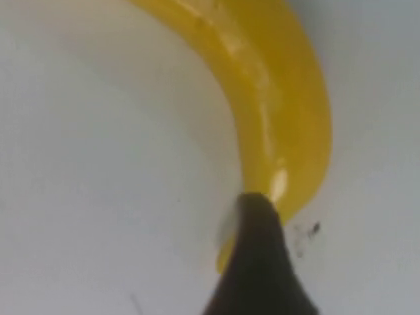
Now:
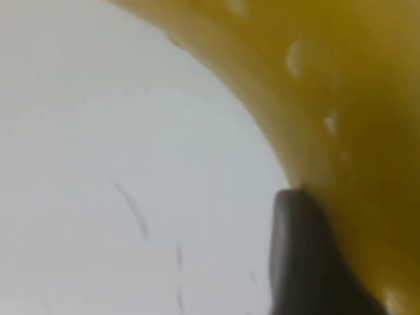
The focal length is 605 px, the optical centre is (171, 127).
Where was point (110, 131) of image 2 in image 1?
[146, 260]
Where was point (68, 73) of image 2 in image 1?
[120, 199]
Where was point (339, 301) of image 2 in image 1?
on the gripper
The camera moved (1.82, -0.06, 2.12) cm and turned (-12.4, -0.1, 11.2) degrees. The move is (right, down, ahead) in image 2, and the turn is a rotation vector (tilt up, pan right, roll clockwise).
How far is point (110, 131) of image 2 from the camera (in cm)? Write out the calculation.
Same point in image 1: (146, 260)
Lens distortion: small
Without the rotation = (146, 260) rotated by (12.4, 0.1, -11.2) degrees = (161, 130)
Disparity in x = 161 - 110 = 51 px
Pixels from centre = 161 - 171 = -10 px
Depth = (focal length · move right - pixels from centre · move ahead) / disparity = (605 · 1.82 - (-10) · 2.12) / 51 = (1101.1 - (-21.2)) / 51 = 1122.3 / 51 = 22.0 cm
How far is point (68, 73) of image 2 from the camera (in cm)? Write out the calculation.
Same point in image 1: (120, 199)
Lens distortion: small
Without the rotation = (120, 199) rotated by (12.4, 0.1, -11.2) degrees = (123, 77)
Disparity in x = 123 - 68 = 55 px
Pixels from centre = 123 - 171 = -48 px
Depth = (focal length · move right - pixels from centre · move ahead) / disparity = (605 · 1.82 - (-48) · 2.12) / 55 = (1101.1 - (-101.76)) / 55 = 1202.86 / 55 = 21.9 cm
